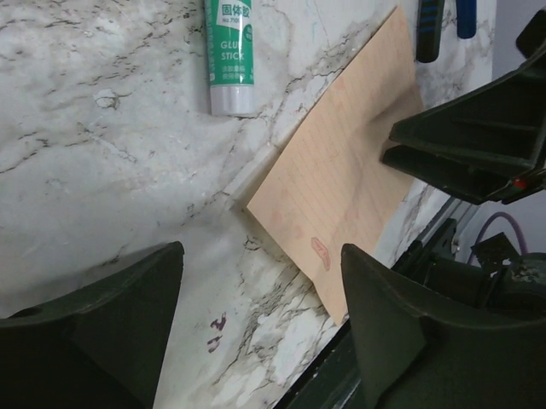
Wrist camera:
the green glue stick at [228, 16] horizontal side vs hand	Left.
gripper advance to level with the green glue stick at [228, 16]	6.3 centimetres.
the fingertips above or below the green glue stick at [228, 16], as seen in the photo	Below.
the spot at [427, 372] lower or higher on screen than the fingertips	Lower.
